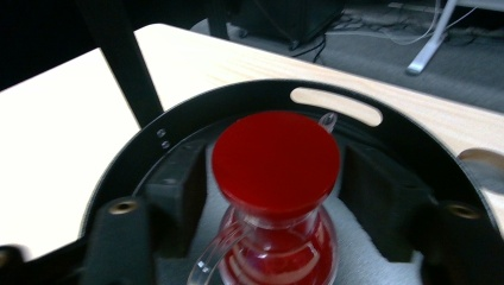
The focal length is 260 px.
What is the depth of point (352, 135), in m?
0.251
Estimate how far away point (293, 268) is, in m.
0.098
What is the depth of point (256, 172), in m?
0.077
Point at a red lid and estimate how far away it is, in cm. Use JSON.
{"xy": [275, 158], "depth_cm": 8.0}
